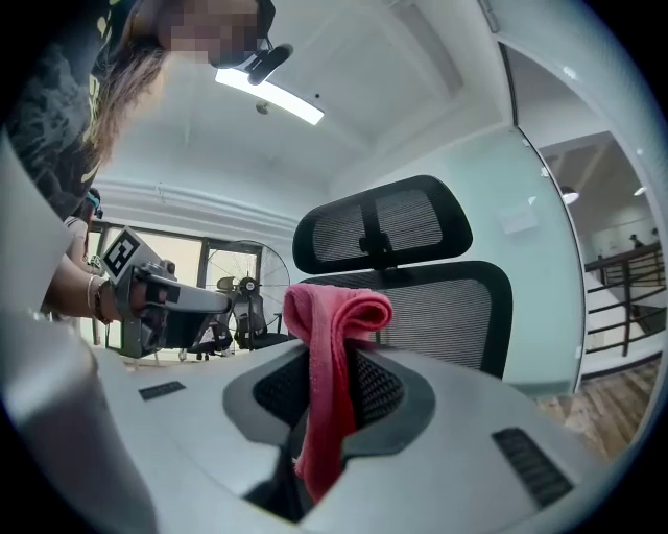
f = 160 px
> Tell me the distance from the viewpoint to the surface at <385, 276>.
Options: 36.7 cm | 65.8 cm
36.7 cm
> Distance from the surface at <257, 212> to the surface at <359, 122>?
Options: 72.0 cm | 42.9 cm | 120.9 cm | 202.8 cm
202.8 cm
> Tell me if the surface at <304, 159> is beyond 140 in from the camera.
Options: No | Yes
No
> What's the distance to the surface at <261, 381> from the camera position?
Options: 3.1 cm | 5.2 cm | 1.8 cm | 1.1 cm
5.2 cm
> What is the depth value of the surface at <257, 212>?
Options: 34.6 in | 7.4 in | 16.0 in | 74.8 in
74.8 in
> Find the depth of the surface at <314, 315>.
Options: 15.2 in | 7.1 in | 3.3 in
3.3 in
